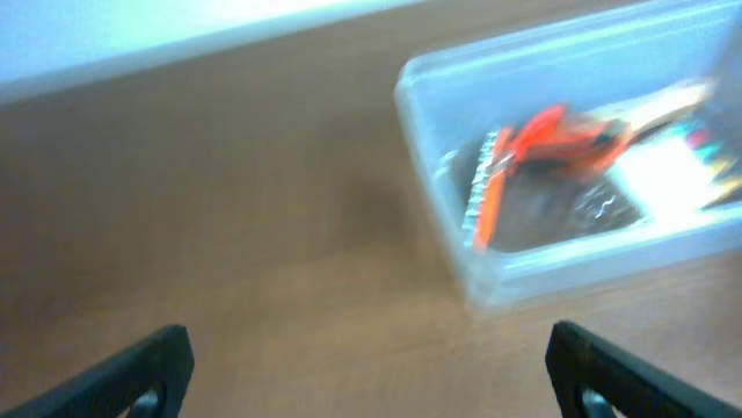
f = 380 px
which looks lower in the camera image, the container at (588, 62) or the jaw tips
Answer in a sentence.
In the camera image, the jaw tips appear lower than the container at (588, 62).
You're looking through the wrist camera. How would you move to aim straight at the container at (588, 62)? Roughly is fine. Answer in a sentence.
You point straight at the container after moving 0.19 meters to the right and 0.04 meters up.
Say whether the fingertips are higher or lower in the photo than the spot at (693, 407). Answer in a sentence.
The fingertips are higher in the photo.
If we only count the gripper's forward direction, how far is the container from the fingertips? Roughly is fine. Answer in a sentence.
Projected onto the approach axis, the distance from the fingertips to the container comes to 0.28 meters.
